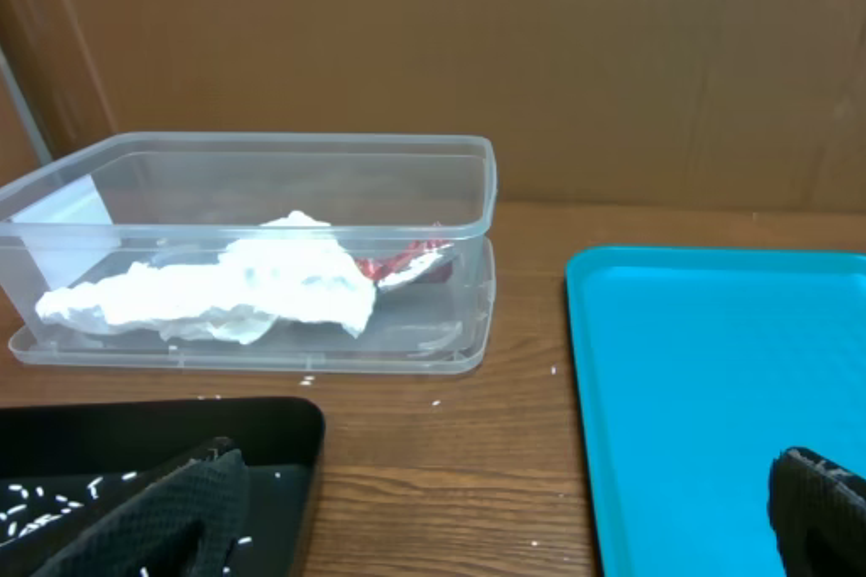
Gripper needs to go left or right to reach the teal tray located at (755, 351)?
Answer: right
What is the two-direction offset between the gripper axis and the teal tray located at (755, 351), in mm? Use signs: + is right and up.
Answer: (174, -148)
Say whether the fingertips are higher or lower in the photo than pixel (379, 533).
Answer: higher
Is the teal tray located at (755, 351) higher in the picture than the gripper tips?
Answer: yes
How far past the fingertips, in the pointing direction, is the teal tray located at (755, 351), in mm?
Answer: 255
